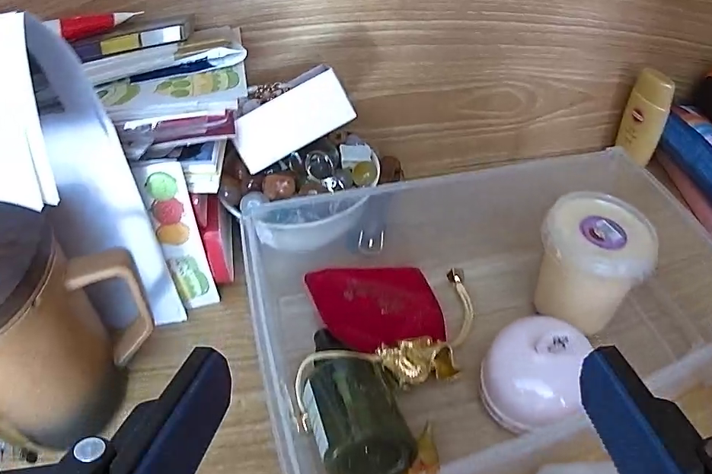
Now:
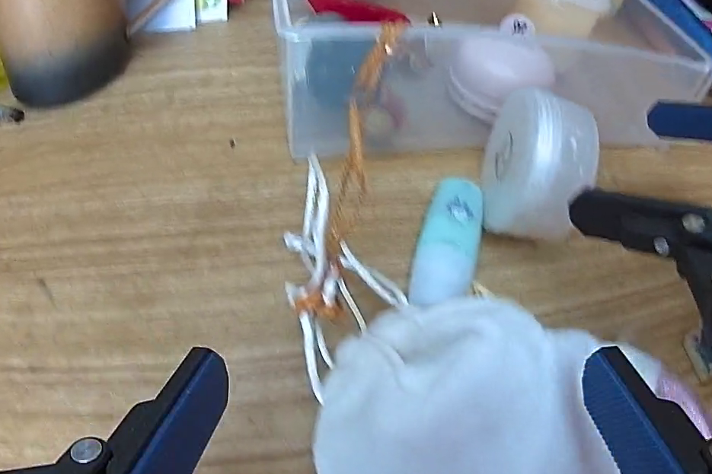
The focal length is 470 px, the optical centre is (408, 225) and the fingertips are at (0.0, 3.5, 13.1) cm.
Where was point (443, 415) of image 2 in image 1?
out of view
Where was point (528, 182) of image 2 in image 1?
out of view
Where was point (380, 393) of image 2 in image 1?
out of view
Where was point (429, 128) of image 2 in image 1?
[465, 461]
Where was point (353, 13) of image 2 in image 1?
[361, 311]
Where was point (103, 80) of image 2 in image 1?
[108, 413]
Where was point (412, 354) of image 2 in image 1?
out of view
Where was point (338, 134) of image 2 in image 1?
out of view
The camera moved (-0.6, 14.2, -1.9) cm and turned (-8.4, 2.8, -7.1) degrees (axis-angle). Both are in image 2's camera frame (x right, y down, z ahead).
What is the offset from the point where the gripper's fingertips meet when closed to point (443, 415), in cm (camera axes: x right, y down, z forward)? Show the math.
Same point in image 1: out of view, so can't triangulate
Estimated depth ≈ 11.1 cm
Right of the camera ≈ 0.9 cm
Down from the camera ≈ 4.8 cm
Offset = (right, down, depth) − fingertips = (0.9, 4.8, 11.1) − (0.0, 3.5, 13.1) = (0.9, 1.3, -2.0) cm
Would closing now pinch that exact spot? yes
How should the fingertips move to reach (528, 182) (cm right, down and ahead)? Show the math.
Same point in image 1: out of view, so can't triangulate
Estimated depth ≈ 17.6 cm
Right of the camera = (x − centre x) × depth / focal length = (528 − 408) × 17.6 / 470 = 4.5 cm
Down from the camera = (y − centre y) × depth / focal length = (182 − 225) × 17.6 / 470 = -1.6 cm
Offset = (right, down, depth) − fingertips = (4.5, -1.6, 17.6) − (0.0, 3.5, 13.1) = (4.5, -5.1, 4.5) cm
Would closing now pinch that exact spot? no
